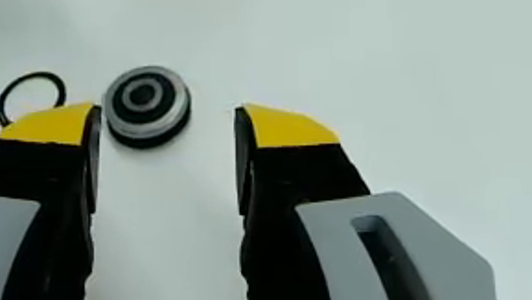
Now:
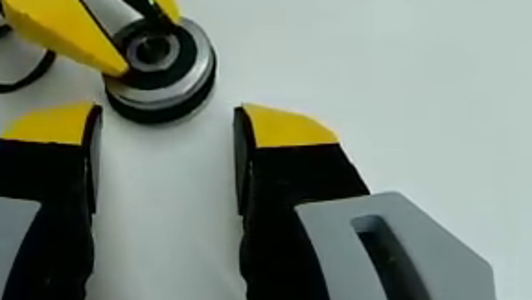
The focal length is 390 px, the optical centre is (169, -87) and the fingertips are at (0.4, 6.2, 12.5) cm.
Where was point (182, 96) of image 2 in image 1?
[166, 126]
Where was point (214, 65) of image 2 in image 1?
[189, 103]
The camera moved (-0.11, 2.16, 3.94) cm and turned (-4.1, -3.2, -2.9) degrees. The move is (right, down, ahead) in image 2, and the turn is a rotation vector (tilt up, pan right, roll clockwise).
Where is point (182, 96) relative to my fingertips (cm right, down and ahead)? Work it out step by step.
Same point in image 1: (166, 126)
Lens distortion: too large to triangulate
Estimated depth ~ 12.1 cm
Right of the camera ~ 0.5 cm
Down from the camera ~ 6.1 cm
From the fingertips = (right, down, depth) - fingertips = (0.5, 6.1, 12.1) - (0.4, 6.2, 12.5) = (0.1, -0.1, -0.4) cm
If I closed now, would that point be between the fingertips? yes
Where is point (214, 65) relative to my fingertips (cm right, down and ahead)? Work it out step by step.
Same point in image 1: (189, 103)
Lens distortion: large, but it has little effect on this depth
Without the rotation = (189, 103) rotated by (4.1, 3.2, 2.9) degrees = (201, 71)
Disparity in x = 201 - 214 = -13 px
Pixels from centre = 201 - 169 = 32 px
Depth = (focal length * move right - pixels from centre * move ahead) / disparity = (390 * (-0.11) - 32 * 3.94) / (-13) = (-42.9 - 126.08) / (-13) = -168.98 / (-13) = 13.0 cm
Right of the camera ~ 1.6 cm
Down from the camera ~ 5.4 cm
From the fingertips = (right, down, depth) - fingertips = (1.6, 5.4, 13.0) - (0.4, 6.2, 12.5) = (1.2, -0.8, 0.5) cm
If I closed now, would that point be between the fingertips? yes
